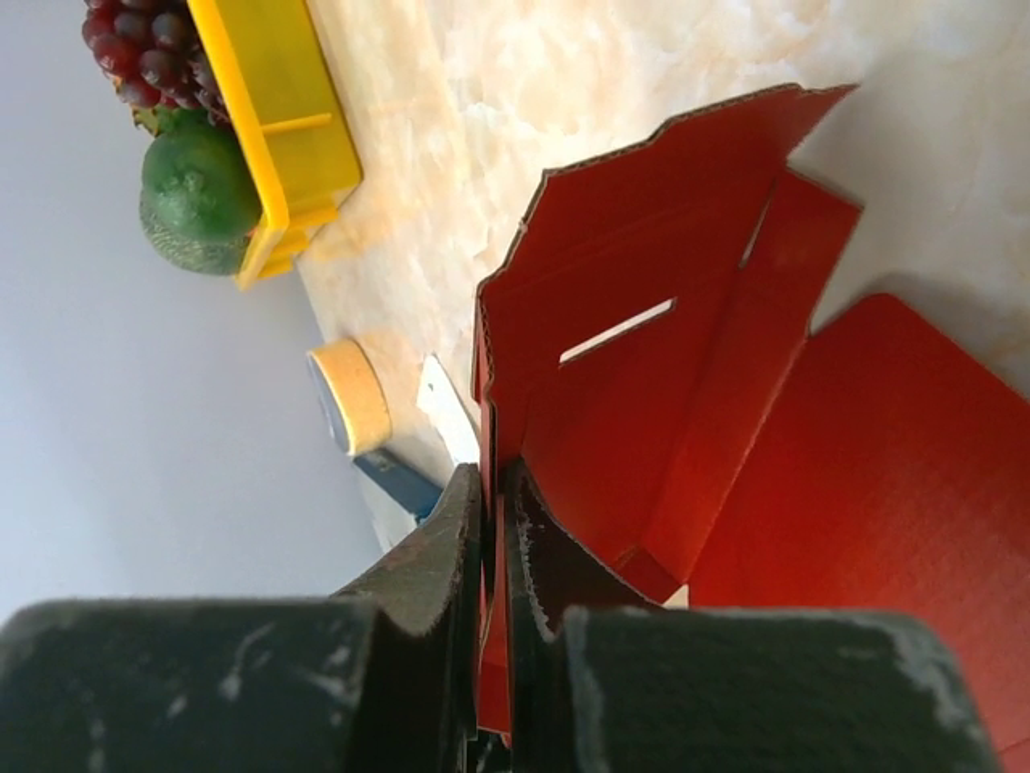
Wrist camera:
Which is the more faraway one, the green fruit at column 198, row 186 or the paper box? green fruit
Let's figure out how wide the green fruit at column 198, row 186 is. Report lengths in mm. 55
